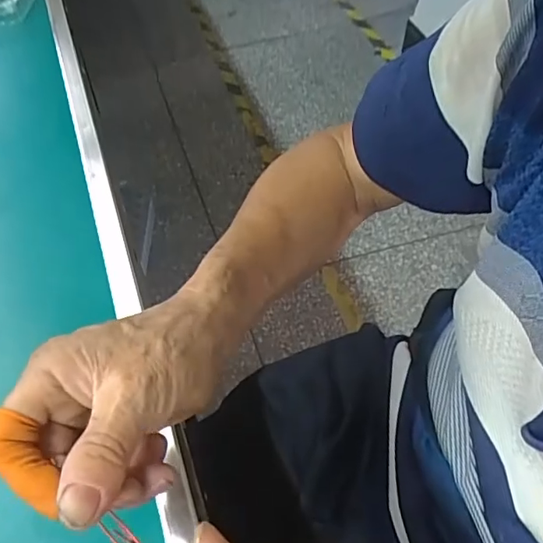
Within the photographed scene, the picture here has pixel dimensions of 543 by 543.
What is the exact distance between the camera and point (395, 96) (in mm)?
330

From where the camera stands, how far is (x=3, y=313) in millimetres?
377

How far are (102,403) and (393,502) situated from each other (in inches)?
9.28

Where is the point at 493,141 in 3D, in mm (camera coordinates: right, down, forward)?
(110, -64, 283)

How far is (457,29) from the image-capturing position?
0.955ft

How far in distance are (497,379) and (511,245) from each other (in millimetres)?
71

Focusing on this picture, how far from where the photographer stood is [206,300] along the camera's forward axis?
0.893 ft

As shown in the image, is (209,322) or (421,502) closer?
(209,322)

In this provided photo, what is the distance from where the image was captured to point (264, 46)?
1.83 m

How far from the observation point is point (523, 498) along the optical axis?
0.27 metres

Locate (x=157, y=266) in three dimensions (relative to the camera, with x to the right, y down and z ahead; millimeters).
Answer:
(-277, -9, 1270)

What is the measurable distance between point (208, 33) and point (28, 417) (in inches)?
73.74

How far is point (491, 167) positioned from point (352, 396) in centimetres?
20.6

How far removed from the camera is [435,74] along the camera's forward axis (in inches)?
11.84

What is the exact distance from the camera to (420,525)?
35.3cm

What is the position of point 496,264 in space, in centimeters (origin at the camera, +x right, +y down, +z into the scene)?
(10.8, -0.3, 27.0)

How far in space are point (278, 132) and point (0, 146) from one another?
1.15 metres

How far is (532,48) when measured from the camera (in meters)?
0.25

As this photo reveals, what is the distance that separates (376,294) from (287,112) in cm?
69.1
